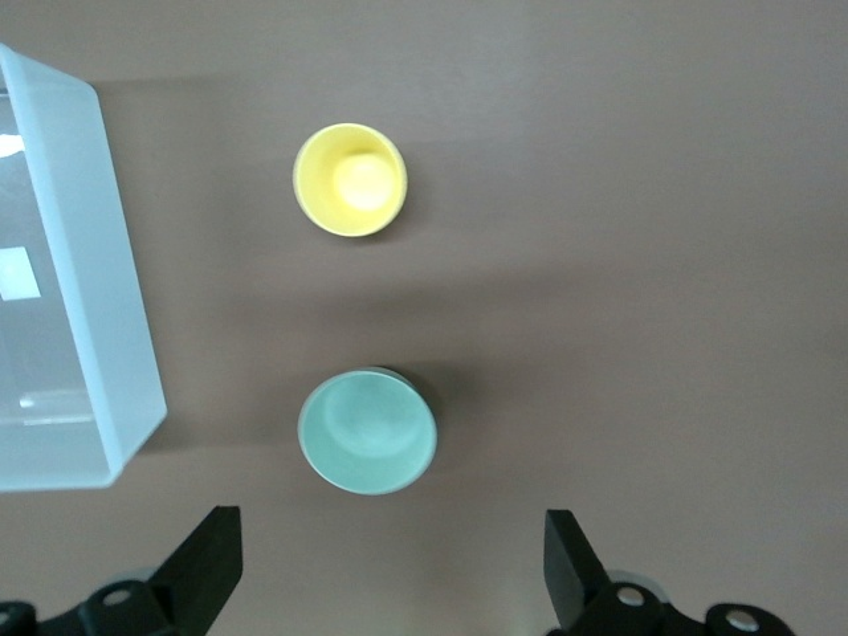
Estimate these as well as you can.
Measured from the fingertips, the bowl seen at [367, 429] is 31.9cm away.
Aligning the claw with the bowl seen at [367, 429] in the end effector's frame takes 4.6cm left and 6.4cm down.
